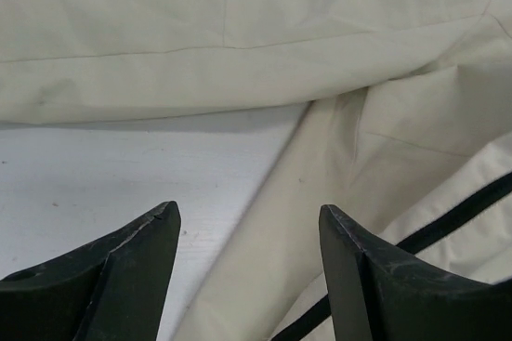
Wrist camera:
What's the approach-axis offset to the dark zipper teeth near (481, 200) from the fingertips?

Around 43 millimetres forward.

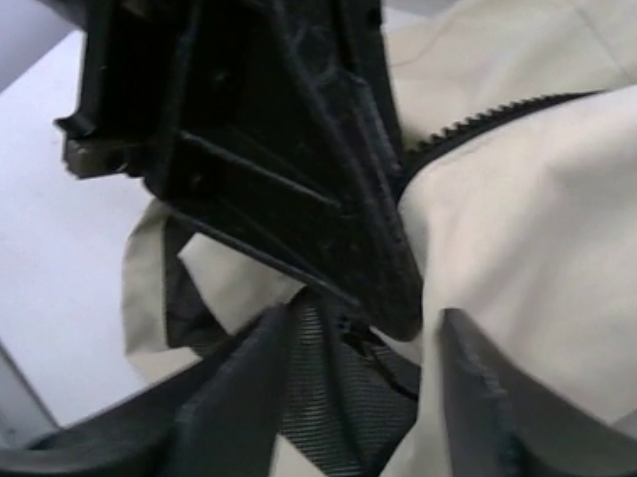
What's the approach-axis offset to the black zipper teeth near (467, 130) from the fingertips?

Around 45 millimetres forward.

